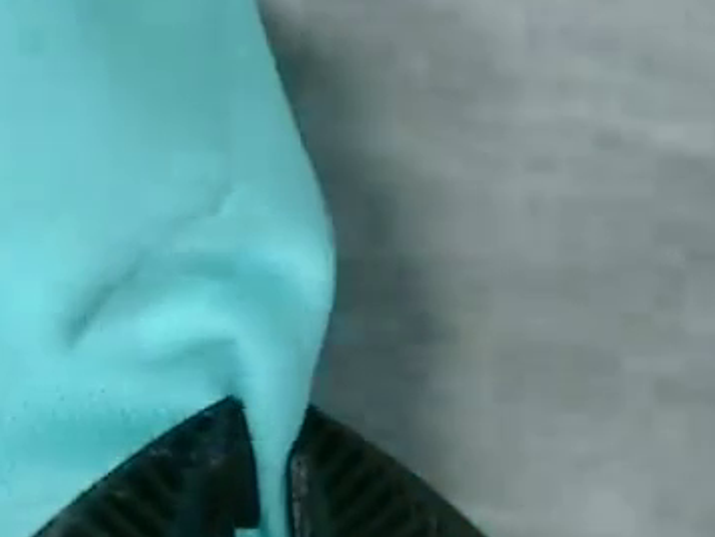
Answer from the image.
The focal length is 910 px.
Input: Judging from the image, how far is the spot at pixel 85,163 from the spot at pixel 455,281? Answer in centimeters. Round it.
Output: Roughly 6 centimeters in a straight line.
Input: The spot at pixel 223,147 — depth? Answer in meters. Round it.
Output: About 0.13 meters from the camera.
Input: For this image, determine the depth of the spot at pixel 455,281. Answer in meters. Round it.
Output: The camera is 0.14 meters from the spot at pixel 455,281.
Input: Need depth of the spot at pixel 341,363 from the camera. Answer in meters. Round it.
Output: Approximately 0.14 meters.
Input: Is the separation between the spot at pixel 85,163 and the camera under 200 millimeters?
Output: yes
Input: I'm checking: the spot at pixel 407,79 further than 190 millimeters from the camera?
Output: no
